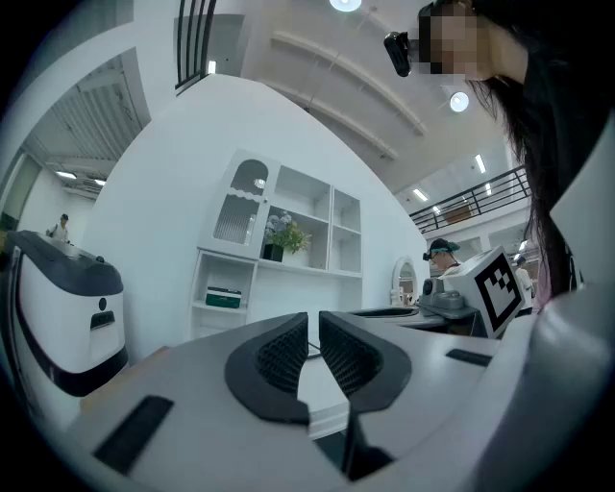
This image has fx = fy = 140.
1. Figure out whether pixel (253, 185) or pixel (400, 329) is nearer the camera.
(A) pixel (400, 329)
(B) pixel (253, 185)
A
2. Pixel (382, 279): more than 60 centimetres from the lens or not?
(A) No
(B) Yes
B
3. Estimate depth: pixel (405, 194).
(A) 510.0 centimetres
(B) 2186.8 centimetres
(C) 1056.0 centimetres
A
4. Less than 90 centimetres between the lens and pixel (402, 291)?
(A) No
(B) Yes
A
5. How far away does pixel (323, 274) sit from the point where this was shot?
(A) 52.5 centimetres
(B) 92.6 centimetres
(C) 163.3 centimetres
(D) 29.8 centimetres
B
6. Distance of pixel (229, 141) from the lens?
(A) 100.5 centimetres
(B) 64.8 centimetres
A
